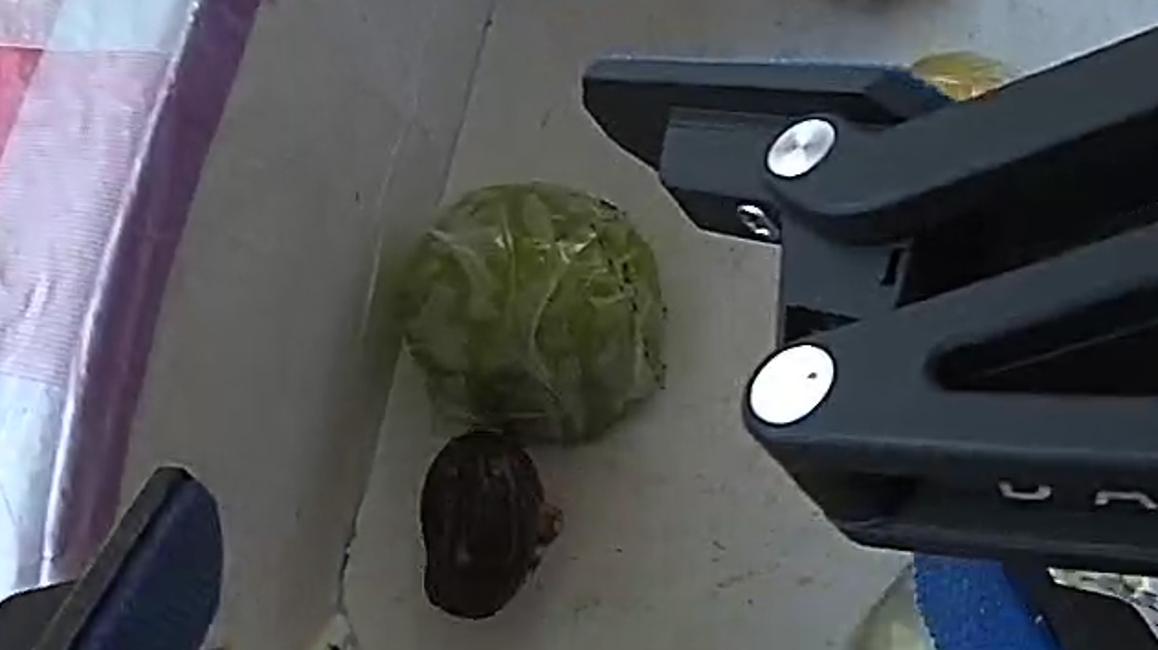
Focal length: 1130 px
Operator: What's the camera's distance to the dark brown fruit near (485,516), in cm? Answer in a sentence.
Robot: Along the camera's viewing axis, the dark brown fruit near (485,516) is 22.4 centimetres out.
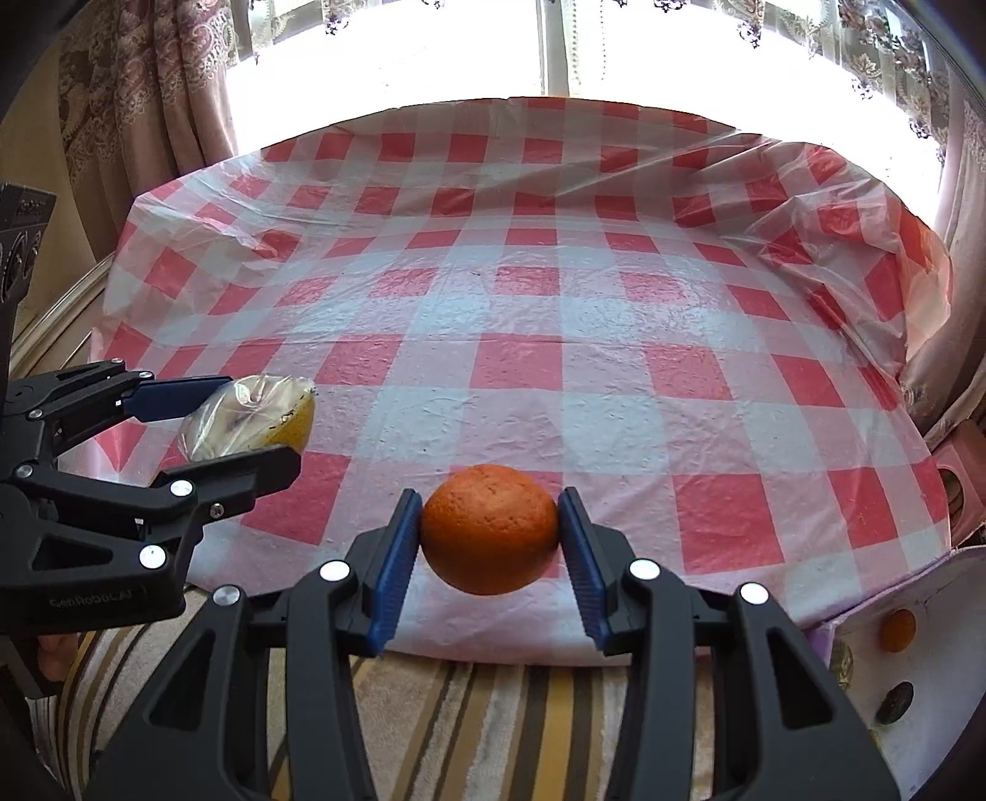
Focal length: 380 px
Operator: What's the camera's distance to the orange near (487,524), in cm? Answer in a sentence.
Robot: Along the camera's viewing axis, the orange near (487,524) is 10.2 centimetres out.
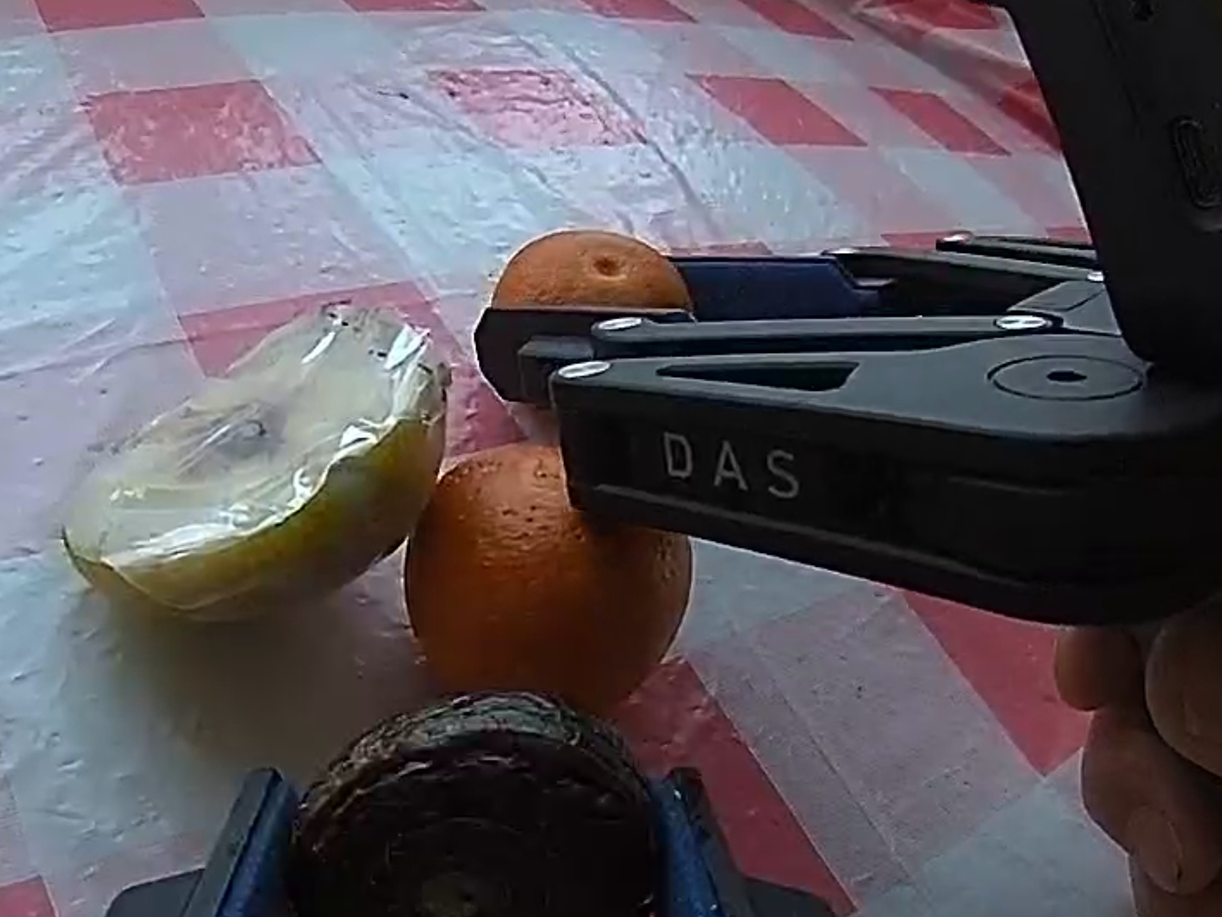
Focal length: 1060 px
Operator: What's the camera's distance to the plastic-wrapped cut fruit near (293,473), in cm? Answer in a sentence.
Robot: Along the camera's viewing axis, the plastic-wrapped cut fruit near (293,473) is 13.9 centimetres out.
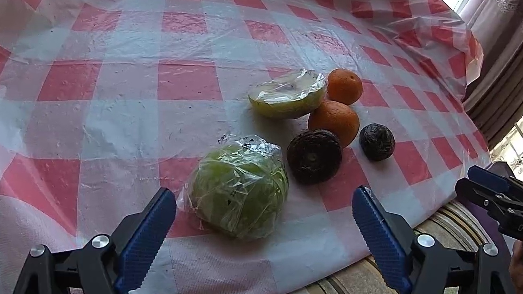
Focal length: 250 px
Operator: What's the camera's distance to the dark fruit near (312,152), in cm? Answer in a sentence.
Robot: Along the camera's viewing axis, the dark fruit near (312,152) is 17.7 centimetres out.
